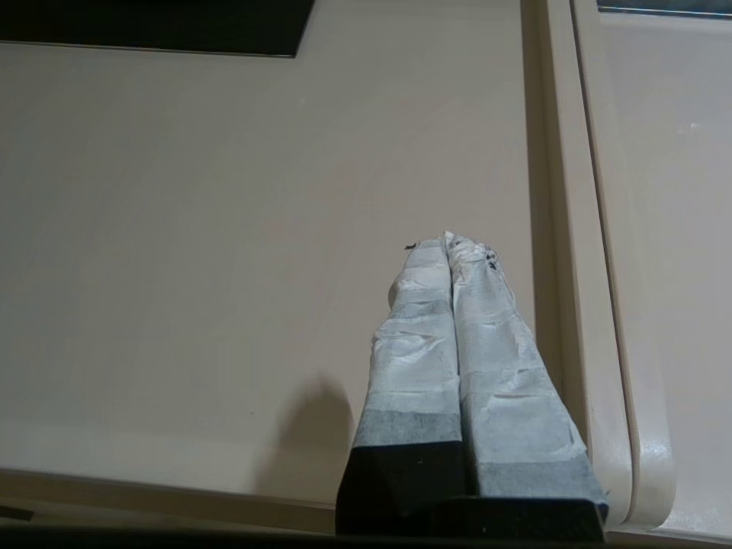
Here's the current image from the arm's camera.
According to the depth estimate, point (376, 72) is 32 centimetres from the camera.
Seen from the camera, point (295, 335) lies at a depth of 22 centimetres.
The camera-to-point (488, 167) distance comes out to 26 centimetres.
